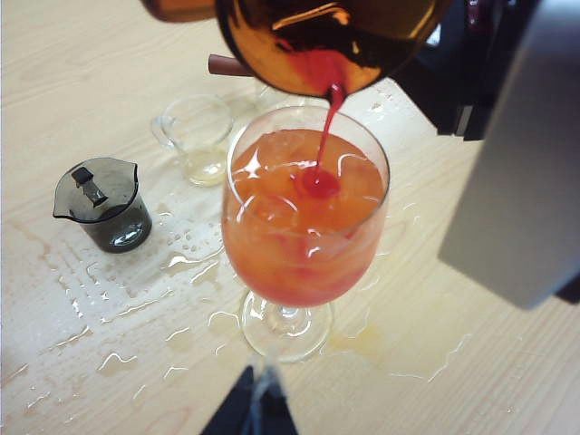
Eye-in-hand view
(1) What's the camera depth reading for the point at (517, 404)? Roughly is fine.
Solution: Around 31cm
(2) Relative to the camera, is the goblet @ (304, 218) farther off than the cup @ (299, 37)?
Solution: Yes
(3) Estimate the camera's range to the point at (61, 156). Roughly is fine.
Solution: Around 40cm
(4) Find the depth of the point at (195, 414). Roughly is fine.
Solution: Around 29cm
(5) How far does the point at (55, 82) lie from the point of view of this shot? Roughly is fine.
Solution: Around 44cm
(6) Work out how far the point at (231, 227) is from the goblet @ (304, 218). Roughly is fine.
Solution: Around 3cm
(7) How far is the point at (394, 120) from where the picture was taken? Roughly is fine.
Solution: Around 45cm
(8) What's the camera's distance to the point at (117, 345)? Roughly is fine.
Solution: Around 31cm
